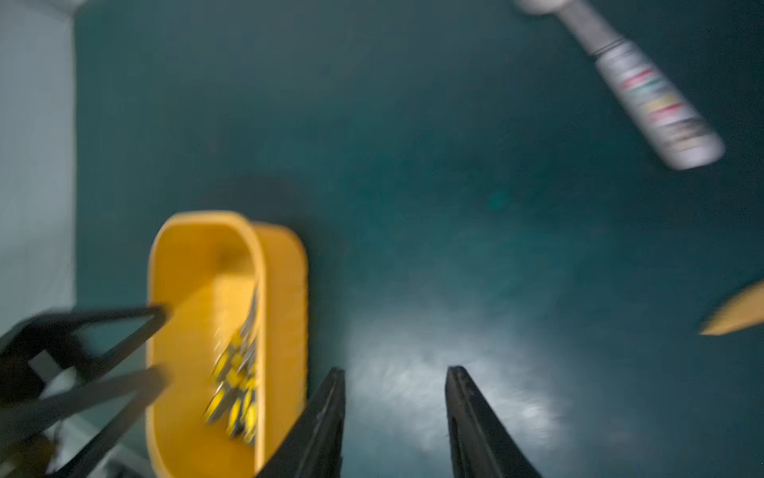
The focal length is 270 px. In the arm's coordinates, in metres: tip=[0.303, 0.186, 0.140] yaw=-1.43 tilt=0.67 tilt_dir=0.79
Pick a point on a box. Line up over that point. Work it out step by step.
Box: pixel (280, 288)
Spot straight below the gripper: (455, 313)
Gap right in the picture ≈ -0.142 m
Gap up in the picture ≈ 0.015 m
Picture right, in the arm's axes = (cos(yaw), sin(yaw)) = (cos(-1.43), sin(-1.43)) = (0.140, -0.990)
Picture up, in the arm's axes = (-sin(yaw), cos(yaw)) = (0.990, 0.140)
Move = gap right × picture right + gap up × picture up = -0.142 × (0.140, -0.990) + 0.015 × (0.990, 0.140) = (-0.005, 0.143) m
Goal = tip + move = (0.303, 0.186) + (-0.005, 0.143) = (0.298, 0.329) m
Distance to move = √((-0.005)² + 0.143²) = 0.143 m
Lined up before moving (within 0.02 m)? 0.143 ≥ 0.02, so no
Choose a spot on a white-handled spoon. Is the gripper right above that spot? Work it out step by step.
White-handled spoon: pixel (656, 102)
Spot straight below the gripper: (455, 313)
Gap right in the picture ≈ 0.125 m
Gap up in the picture ≈ 0.134 m
Picture right, in the arm's axes = (cos(yaw), sin(yaw)) = (cos(-1.43), sin(-1.43)) = (0.140, -0.990)
Picture up, in the arm's axes = (-sin(yaw), cos(yaw)) = (0.990, 0.140)
Move = gap right × picture right + gap up × picture up = 0.125 × (0.140, -0.990) + 0.134 × (0.990, 0.140) = (0.150, -0.105) m
Goal = tip + move = (0.303, 0.186) + (0.150, -0.105) = (0.453, 0.081) m
Distance to move = √(0.150² + (-0.105)²) = 0.183 m
Lined up (within 0.02 m)? 0.183 ≥ 0.02, so no
